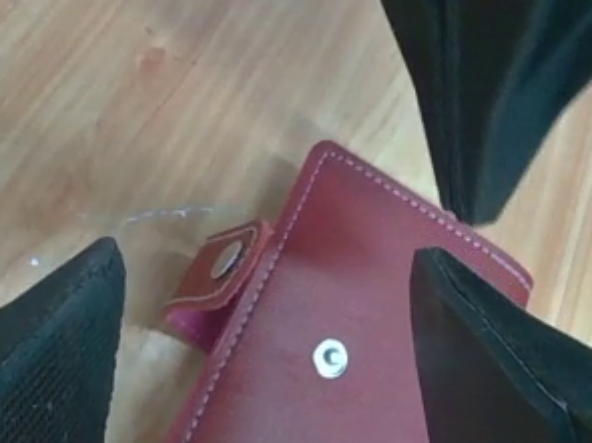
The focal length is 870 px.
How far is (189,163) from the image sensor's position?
22.7 centimetres

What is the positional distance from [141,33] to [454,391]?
0.154 m

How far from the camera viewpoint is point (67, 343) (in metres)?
0.105

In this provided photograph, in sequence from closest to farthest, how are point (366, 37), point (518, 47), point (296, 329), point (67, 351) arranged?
point (67, 351) → point (518, 47) → point (296, 329) → point (366, 37)

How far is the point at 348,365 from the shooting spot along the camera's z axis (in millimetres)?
211

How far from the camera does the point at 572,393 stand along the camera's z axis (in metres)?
0.083

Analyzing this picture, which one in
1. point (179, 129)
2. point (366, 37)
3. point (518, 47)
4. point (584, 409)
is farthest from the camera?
point (366, 37)

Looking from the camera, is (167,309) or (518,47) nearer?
(518,47)

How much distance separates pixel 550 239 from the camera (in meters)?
0.278

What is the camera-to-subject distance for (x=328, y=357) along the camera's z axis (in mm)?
209

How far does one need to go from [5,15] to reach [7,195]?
0.157 feet

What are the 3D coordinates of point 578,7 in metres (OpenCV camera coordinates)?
(0.052, -0.039, 0.157)

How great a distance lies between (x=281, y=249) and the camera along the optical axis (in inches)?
8.37

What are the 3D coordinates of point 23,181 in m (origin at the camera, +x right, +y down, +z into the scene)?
(-0.065, -0.010, 0.205)

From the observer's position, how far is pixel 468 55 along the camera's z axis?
0.148 metres

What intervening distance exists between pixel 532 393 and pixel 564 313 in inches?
7.88

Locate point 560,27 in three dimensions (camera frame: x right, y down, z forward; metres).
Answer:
(0.049, -0.036, 0.159)

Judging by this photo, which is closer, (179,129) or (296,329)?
(296,329)

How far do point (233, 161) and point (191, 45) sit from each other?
0.035 m

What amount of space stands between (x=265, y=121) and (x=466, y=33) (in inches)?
4.11

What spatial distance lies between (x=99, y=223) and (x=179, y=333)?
0.109ft

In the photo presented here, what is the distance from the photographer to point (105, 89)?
222 mm

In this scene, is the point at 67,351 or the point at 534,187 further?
the point at 534,187
